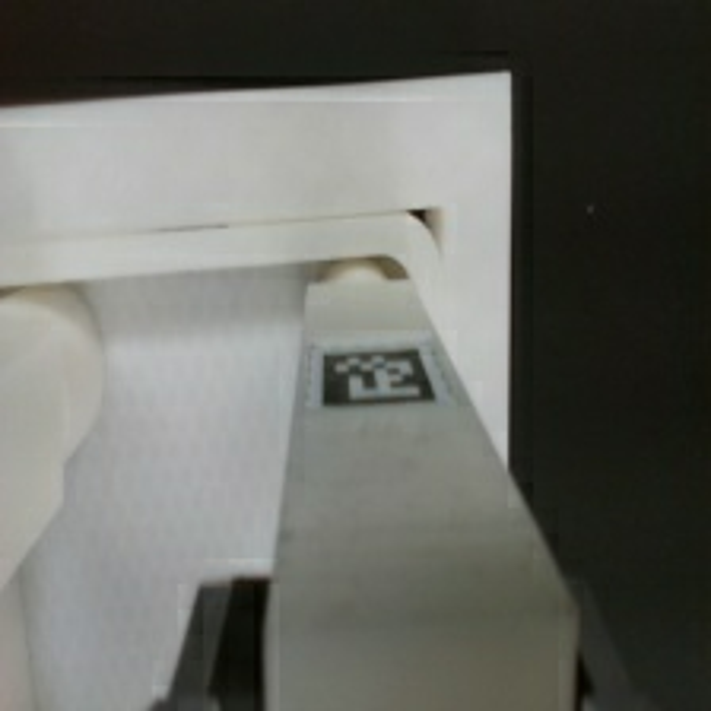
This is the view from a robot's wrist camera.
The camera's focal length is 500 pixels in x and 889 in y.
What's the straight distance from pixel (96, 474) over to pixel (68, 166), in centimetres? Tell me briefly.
About 6.7 centimeters.

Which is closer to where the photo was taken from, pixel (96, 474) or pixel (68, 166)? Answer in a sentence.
It looks like pixel (68, 166) is nearer.

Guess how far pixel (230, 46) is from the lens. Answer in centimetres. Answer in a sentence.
It's roughly 16.4 centimeters from the lens.

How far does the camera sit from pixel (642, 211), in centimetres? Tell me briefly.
18.1 centimeters, roughly.

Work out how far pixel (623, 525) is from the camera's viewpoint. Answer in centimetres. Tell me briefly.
Depth: 19.6 centimeters.

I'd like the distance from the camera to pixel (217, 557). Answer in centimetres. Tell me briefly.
About 18.5 centimeters.

